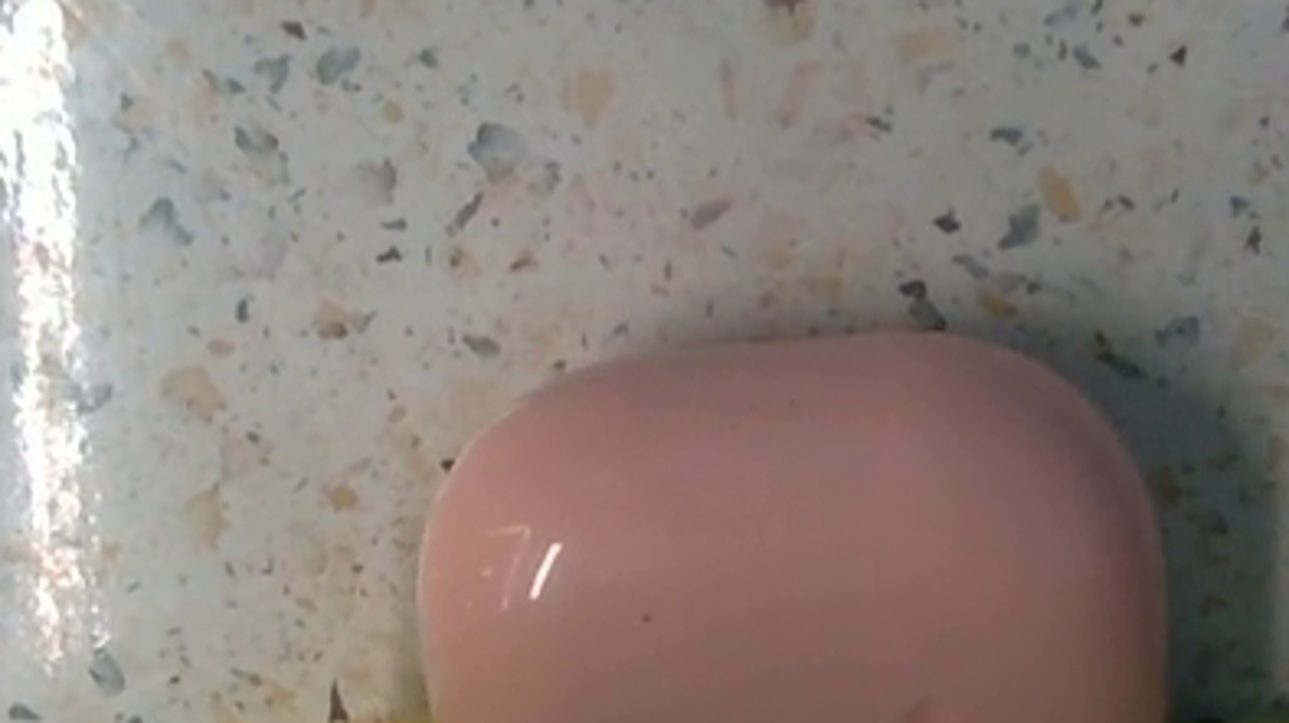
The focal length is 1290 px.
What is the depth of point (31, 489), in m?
0.09
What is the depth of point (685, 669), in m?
0.07
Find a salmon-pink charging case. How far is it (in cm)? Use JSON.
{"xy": [796, 636], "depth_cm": 6.9}
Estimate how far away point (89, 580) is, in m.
0.09
